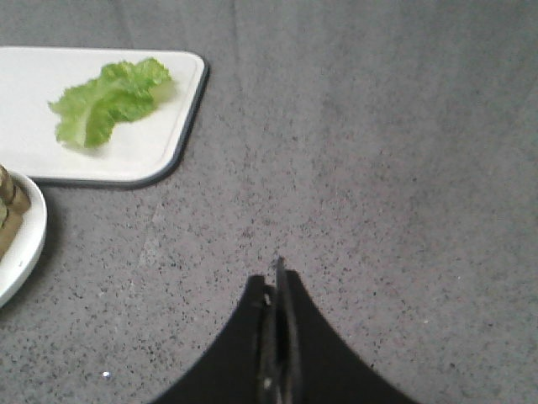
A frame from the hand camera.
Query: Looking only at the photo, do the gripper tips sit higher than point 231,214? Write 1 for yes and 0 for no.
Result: 0
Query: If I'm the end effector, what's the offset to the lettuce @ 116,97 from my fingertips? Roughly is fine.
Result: 17cm to the left, 1cm up, 36cm forward
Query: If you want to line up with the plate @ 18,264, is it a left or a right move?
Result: left
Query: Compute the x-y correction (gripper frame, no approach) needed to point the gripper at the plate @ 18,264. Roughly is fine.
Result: 20cm to the left, 10cm down
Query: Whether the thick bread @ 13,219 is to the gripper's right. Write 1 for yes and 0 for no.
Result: 0
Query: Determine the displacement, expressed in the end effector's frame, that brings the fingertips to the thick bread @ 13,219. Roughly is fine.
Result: 22cm to the left, 7cm down, 22cm forward
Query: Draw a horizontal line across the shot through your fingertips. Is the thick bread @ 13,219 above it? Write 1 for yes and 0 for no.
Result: 1
